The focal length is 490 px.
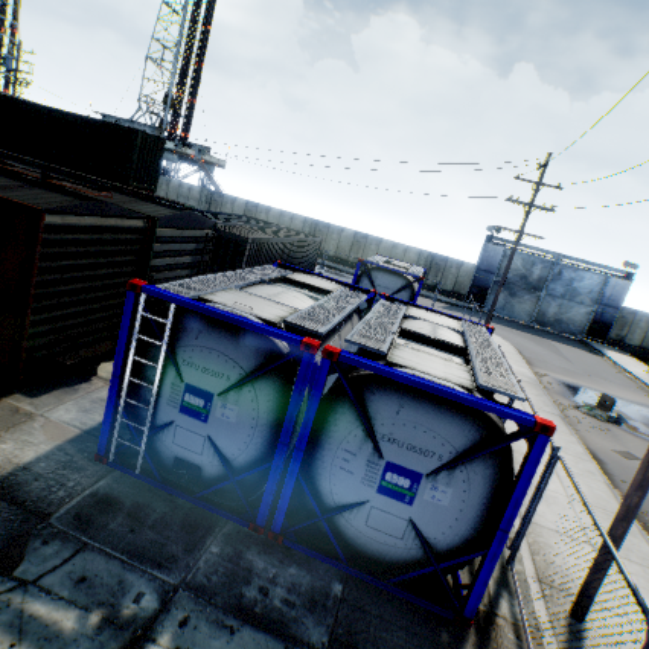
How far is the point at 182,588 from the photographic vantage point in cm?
585

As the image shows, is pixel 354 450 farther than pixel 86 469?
No

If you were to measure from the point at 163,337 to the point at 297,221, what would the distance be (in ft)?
131

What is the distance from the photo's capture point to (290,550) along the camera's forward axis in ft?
23.2

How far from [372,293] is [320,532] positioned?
6.91 meters

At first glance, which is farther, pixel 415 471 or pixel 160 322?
pixel 160 322

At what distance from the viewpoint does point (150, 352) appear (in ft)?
23.8

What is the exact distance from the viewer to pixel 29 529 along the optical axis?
5962mm

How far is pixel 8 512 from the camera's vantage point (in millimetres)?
6107

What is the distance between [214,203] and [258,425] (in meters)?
43.5

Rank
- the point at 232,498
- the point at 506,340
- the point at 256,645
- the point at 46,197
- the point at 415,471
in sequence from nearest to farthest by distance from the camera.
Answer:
the point at 256,645 → the point at 415,471 → the point at 232,498 → the point at 46,197 → the point at 506,340

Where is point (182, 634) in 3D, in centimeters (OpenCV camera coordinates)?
(-157, 338, 528)

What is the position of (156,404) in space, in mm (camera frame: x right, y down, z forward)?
(-2575, 1215, 7269)

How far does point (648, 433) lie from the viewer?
64.5 ft

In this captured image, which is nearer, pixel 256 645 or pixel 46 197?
pixel 256 645

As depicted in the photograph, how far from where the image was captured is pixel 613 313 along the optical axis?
4130cm

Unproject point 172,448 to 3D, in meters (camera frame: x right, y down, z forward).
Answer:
(-2.35, 1.91, 7.38)

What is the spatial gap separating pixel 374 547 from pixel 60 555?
13.4 feet

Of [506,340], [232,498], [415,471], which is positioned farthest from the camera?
[506,340]

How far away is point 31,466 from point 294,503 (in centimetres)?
413

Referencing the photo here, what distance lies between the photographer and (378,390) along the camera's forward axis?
6630mm

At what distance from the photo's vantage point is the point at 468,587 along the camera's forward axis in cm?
692

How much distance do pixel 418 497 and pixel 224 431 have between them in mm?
2825
